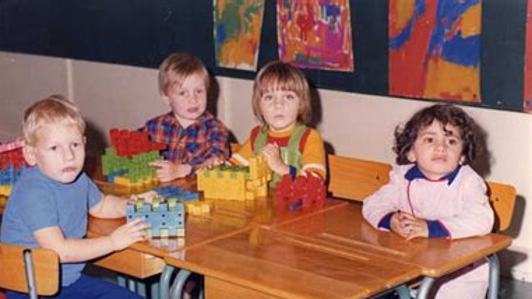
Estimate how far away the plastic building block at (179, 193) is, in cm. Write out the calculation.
Edges: (153, 190), (199, 196)
Physical size ~ 16.6 cm
Apparent size = sqrt((199 - 153)**2 + (196 - 190)**2) = 46 px
Focal length ~ 1010 px
Distance = focal length * physical size / apparent size = 1010 * 16.6 / 46 = 364.5 cm
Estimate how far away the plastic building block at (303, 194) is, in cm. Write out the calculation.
Edges: (274, 192), (327, 191)
Physical size ~ 18.8 cm
Apparent size = sqrt((327 - 274)**2 + (192 - 191)**2) = 53 px
Distance = focal length * physical size / apparent size = 1010 * 18.8 / 53 = 358.3 cm
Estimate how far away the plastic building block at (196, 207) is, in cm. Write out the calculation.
Edges: (185, 208), (211, 206)
Physical size ~ 8.9 cm
Apparent size = sqrt((211 - 185)**2 + (208 - 206)**2) = 26 px
Distance = focal length * physical size / apparent size = 1010 * 8.9 / 26 = 345.7 cm
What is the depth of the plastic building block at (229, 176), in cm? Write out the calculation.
Edges: (197, 189), (271, 174)
Physical size ~ 27.5 cm
Apparent size = sqrt((271 - 197)**2 + (189 - 174)**2) = 76 px
Distance = focal length * physical size / apparent size = 1010 * 27.5 / 76 = 365.5 cm
